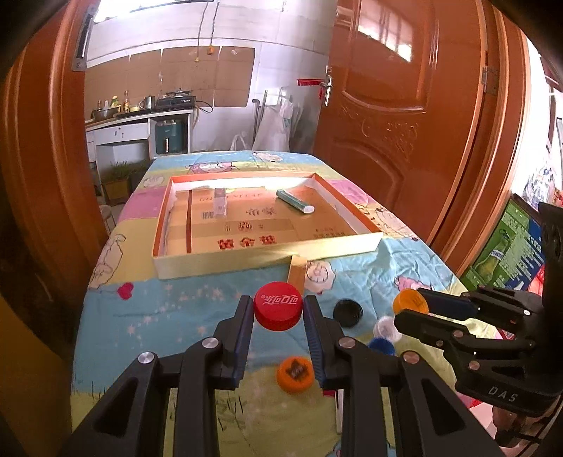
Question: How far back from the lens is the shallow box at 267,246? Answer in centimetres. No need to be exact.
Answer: Its depth is about 23 cm.

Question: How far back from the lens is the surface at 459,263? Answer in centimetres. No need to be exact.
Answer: Its depth is about 51 cm.

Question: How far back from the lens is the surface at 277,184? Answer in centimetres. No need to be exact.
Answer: Its depth is about 43 cm.

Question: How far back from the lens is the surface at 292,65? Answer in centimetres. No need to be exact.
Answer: Its depth is about 163 cm.

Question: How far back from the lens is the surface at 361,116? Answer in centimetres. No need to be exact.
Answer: Its depth is about 76 cm.

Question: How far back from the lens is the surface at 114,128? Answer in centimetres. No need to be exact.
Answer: Its depth is about 108 cm.

